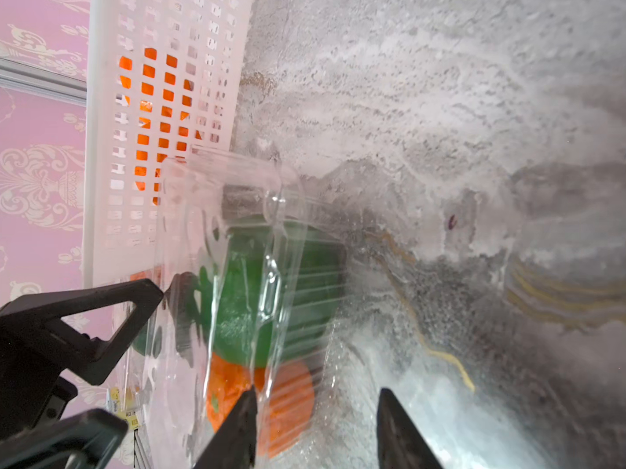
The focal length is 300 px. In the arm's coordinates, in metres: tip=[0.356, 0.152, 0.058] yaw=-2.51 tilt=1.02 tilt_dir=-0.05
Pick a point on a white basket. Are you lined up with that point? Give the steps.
White basket: at (166, 29)
Spot straight below the gripper: (405, 375)
Error right in the image: about -0.124 m
Error up in the image: about 0.189 m
Image right, in the arm's axes = (cos(yaw), sin(yaw)) = (cos(-2.51), sin(-2.51)) = (-0.807, -0.590)
Image up, in the arm's axes = (-sin(yaw), cos(yaw)) = (0.590, -0.807)
Move = error right * image right + error up * image up = -0.124 * (-0.807, -0.590) + 0.189 * (0.590, -0.807) = (0.212, -0.079) m
Target = tip + move = (0.356, 0.152) + (0.212, -0.079) = (0.568, 0.073) m
Length of the move = sqrt(0.212^2 + (-0.079)^2) = 0.226 m
Lined up (within 0.02 m)? 0.226 >= 0.02, so no
